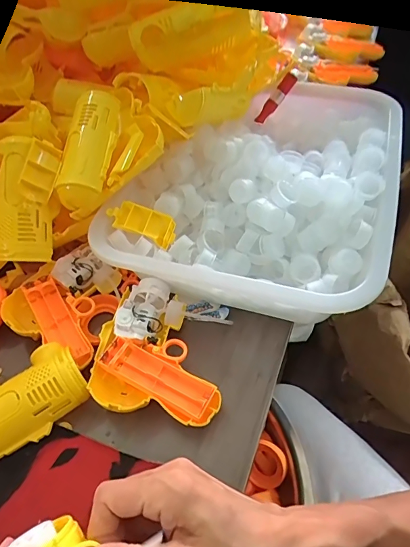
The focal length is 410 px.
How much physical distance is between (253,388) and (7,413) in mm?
224

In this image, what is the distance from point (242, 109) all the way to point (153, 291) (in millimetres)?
274

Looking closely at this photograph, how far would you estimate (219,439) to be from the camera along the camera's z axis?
1.221ft

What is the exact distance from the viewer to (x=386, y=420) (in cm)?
59.6

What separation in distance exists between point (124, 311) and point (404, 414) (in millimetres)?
415

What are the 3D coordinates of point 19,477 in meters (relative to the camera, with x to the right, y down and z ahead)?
(-0.162, 0.179, 0.361)

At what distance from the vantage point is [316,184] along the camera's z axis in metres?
0.451

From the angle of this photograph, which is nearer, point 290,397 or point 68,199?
point 68,199

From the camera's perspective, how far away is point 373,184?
1.424 feet

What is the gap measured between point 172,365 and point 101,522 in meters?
0.173

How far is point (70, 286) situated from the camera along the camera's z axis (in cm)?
45.4

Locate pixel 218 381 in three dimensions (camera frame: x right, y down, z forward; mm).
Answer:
(13, 106, 406)

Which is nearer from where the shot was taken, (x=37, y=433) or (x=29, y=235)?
(x=37, y=433)

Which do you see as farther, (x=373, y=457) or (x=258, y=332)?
(x=373, y=457)

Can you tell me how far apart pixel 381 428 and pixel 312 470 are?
179mm

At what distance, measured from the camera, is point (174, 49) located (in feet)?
1.588

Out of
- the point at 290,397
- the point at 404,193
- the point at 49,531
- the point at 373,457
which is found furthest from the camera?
the point at 404,193

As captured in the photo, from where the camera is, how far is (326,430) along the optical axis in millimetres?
529

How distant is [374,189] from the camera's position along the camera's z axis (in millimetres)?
432

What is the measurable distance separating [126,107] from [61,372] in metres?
0.296

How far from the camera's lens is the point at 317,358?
753 millimetres

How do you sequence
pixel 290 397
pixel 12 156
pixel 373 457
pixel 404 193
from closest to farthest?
pixel 12 156 → pixel 373 457 → pixel 290 397 → pixel 404 193

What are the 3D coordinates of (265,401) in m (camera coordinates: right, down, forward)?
(0.058, 0.123, 0.394)
